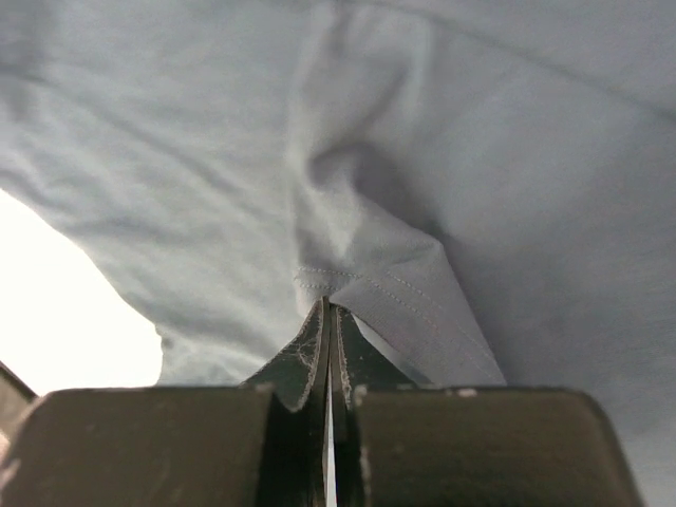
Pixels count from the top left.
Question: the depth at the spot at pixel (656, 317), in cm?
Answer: ~13.0 centimeters.

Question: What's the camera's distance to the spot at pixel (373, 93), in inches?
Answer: ~5.7 inches.

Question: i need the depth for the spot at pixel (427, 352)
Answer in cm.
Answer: ~15.1 centimeters.

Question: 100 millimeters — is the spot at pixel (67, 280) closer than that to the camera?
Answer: No.

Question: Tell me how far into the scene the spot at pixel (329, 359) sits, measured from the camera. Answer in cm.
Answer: ~9.5 centimeters.

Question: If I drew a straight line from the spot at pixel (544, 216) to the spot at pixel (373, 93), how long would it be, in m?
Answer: ~0.071 meters.

